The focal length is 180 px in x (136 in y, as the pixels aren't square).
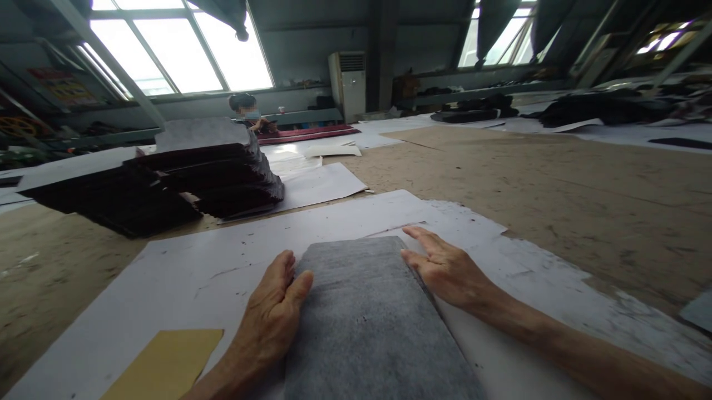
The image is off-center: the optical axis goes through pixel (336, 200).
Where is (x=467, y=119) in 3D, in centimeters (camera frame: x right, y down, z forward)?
(80.1, -66.1, 109.2)

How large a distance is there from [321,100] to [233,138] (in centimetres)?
426.5

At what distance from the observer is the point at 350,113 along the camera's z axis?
11.312ft

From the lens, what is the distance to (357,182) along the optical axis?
1.681 ft

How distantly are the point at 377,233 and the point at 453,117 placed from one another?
51.16 inches

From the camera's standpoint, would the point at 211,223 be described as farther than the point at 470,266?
Yes

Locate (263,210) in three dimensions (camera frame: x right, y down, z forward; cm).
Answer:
(-18.1, 3.2, 44.0)

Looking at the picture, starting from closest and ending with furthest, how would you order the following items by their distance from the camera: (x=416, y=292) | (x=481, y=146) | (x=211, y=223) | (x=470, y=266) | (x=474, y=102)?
(x=470, y=266), (x=416, y=292), (x=211, y=223), (x=481, y=146), (x=474, y=102)

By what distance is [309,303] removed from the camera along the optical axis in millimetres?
214

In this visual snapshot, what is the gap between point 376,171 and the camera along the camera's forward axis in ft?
1.914

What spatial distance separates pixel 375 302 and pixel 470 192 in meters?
0.376

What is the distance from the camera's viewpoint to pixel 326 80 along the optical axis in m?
3.739

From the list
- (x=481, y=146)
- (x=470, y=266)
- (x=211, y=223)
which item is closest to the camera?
(x=470, y=266)

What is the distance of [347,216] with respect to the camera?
15.04 inches

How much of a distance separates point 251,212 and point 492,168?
0.668 m

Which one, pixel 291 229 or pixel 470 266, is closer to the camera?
pixel 470 266

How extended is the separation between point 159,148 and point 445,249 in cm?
50.4

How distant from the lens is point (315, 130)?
1363 millimetres

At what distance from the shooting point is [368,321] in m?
0.188

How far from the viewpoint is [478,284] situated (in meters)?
0.165

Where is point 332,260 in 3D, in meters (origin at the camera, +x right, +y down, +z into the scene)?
(-0.007, 0.122, 0.273)

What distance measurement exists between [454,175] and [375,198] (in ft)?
0.817
